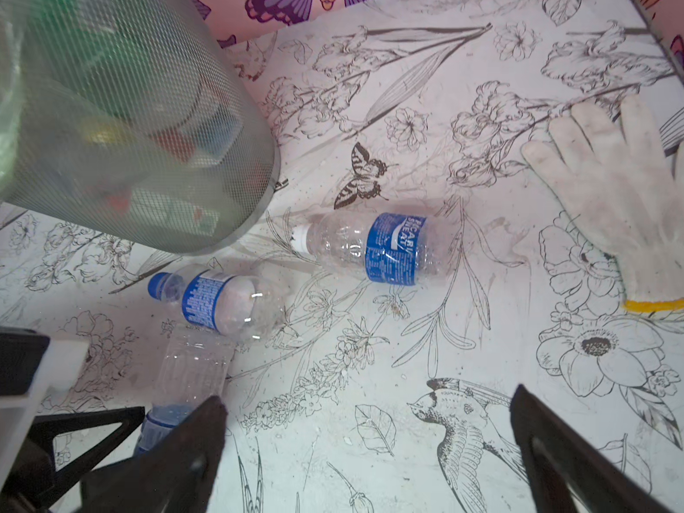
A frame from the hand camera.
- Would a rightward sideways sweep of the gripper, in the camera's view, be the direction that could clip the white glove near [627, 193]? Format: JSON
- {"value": "yes"}
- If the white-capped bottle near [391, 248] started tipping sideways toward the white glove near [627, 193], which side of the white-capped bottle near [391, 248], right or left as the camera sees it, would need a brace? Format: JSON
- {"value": "right"}
